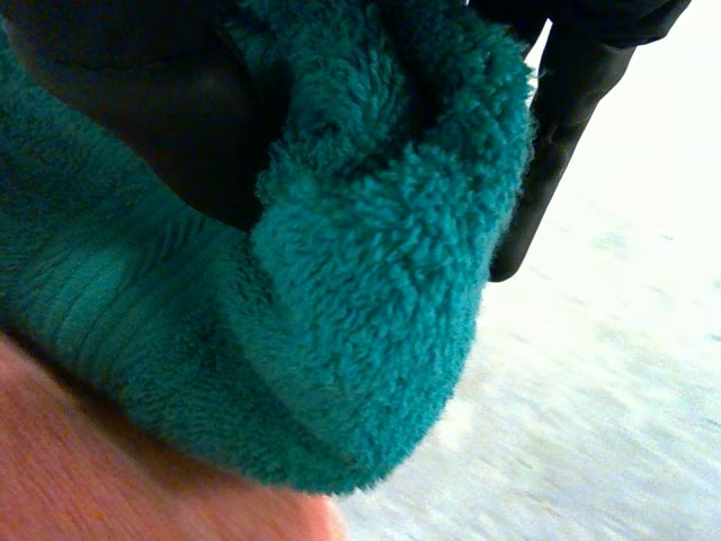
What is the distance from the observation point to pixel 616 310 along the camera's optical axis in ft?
1.869

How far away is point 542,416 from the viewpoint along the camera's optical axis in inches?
21.43

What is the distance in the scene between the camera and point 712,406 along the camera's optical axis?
1.882ft

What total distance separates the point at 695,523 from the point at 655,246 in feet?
1.159

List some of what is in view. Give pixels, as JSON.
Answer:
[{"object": "fluffy teal towel", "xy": [373, 293]}, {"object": "orange cloth", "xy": [113, 473]}]

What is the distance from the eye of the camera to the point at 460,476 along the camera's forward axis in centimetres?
52.5

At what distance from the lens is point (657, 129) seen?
602 mm

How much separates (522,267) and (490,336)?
0.096 meters

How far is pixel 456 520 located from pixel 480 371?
0.577 ft

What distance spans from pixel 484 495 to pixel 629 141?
0.497 metres

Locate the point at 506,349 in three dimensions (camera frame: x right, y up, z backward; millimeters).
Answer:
(185, -102, -546)

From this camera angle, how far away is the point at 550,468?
539 millimetres

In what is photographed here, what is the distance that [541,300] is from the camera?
558 mm

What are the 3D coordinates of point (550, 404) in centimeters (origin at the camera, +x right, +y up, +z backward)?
(24.0, -17.0, -54.7)

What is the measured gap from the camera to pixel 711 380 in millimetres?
577
